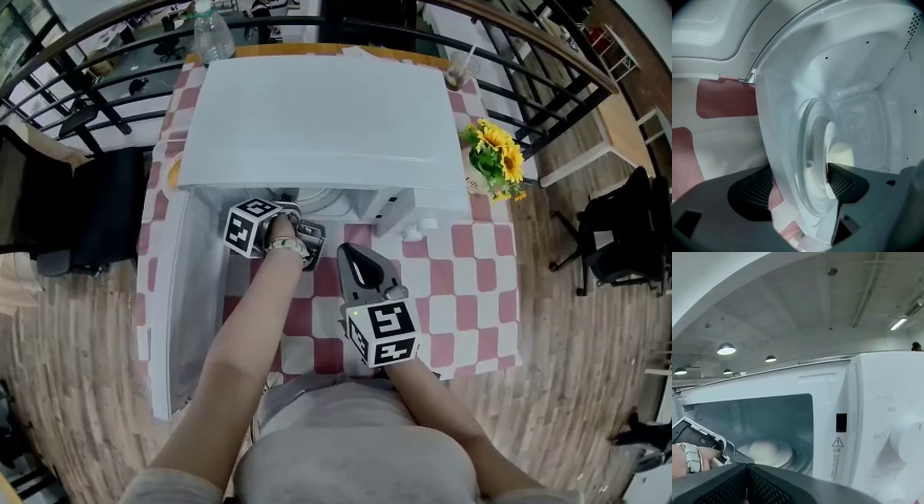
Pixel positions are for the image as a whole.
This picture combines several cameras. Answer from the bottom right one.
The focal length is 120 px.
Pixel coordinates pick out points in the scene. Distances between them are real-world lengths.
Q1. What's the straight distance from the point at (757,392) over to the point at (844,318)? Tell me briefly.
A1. I'd say 516 cm.

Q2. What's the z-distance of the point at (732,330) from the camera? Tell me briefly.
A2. About 367 cm from the camera.

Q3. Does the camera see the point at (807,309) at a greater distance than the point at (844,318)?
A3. no

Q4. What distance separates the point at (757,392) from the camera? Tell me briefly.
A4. It's about 16 cm away.

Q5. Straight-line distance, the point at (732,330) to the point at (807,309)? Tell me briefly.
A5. Looks like 237 cm.

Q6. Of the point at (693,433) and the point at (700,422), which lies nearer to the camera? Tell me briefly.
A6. Looks like the point at (693,433).

